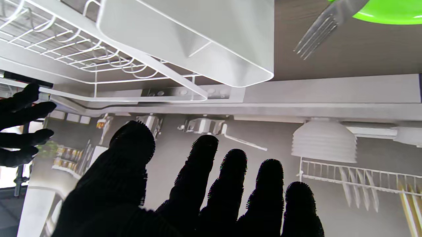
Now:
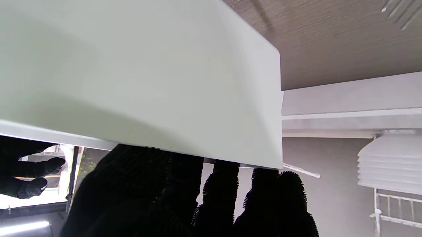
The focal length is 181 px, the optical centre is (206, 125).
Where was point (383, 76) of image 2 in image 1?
[315, 78]
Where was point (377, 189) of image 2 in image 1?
[303, 157]
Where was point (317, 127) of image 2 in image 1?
[269, 113]
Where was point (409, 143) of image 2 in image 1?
[324, 126]
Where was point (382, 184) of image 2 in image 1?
[306, 154]
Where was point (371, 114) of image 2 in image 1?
[304, 105]
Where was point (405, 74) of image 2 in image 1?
[328, 79]
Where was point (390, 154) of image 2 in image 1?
[313, 134]
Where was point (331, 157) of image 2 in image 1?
[275, 136]
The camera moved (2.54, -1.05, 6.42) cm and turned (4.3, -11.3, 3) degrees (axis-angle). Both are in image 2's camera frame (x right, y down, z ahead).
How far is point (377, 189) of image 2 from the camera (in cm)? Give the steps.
Same point in image 1: (303, 157)
Lens distortion: small
Corrected for the turn = (303, 157) rotated by (-4.3, 11.3, -3) degrees = (360, 170)
Disparity in y = 170 - 189 = -19 px
Pixels from centre = 170 - 125 = 45 px
Depth = (focal length × move down - pixels from centre × move ahead) / disparity = (181 × (-1.05) - 45 × 6.42) / (-19) = (-190.05 - 288.9) / (-19) = -478.95 / (-19) = 25.2 cm
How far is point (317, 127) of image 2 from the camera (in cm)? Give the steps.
Same point in image 1: (269, 113)
Lens distortion: small
Corrected for the turn = (269, 113) rotated by (-4.3, 11.3, -3) degrees = (312, 122)
Disparity in x = 312 - 317 = -5 px, too small to triangulate
Depth ≈ 31.9 cm
